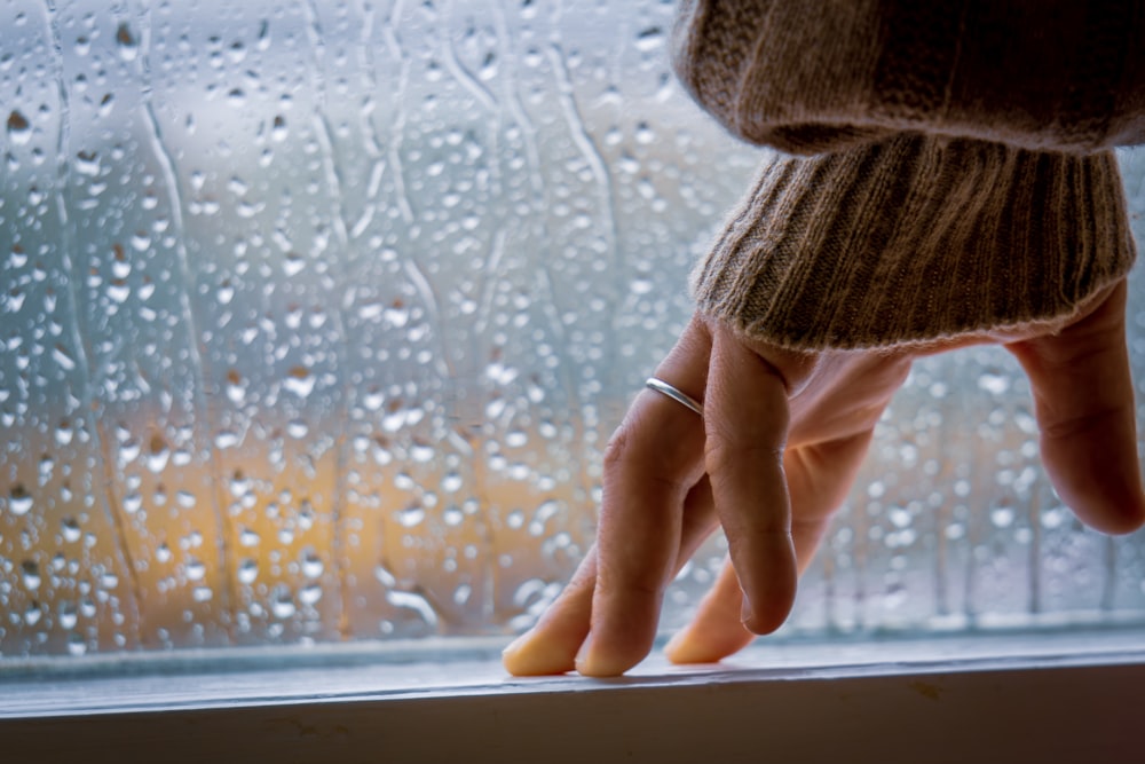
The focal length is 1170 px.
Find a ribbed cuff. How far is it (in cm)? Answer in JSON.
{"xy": [915, 244], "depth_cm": 25.0}
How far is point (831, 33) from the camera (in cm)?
20.8
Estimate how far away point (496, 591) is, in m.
0.330
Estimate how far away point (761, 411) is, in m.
0.250
